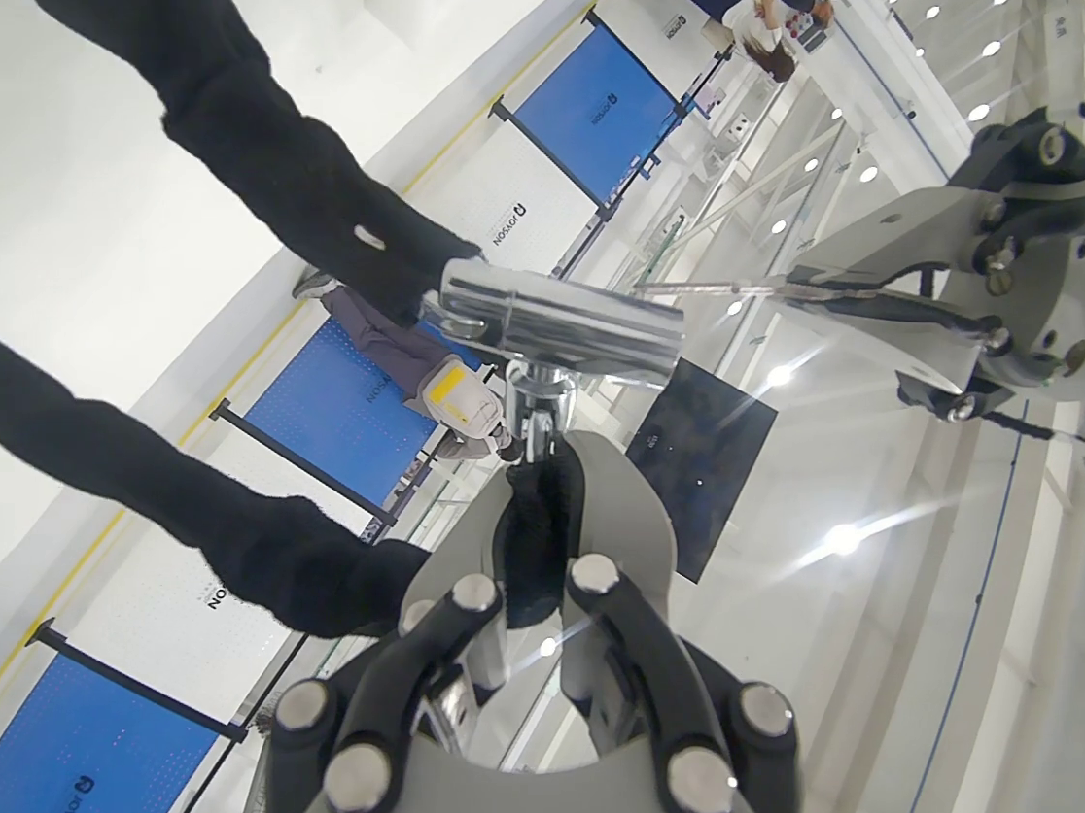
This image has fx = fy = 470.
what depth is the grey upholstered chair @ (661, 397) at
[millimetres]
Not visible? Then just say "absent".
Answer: absent
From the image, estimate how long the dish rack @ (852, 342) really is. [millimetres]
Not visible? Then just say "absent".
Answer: absent
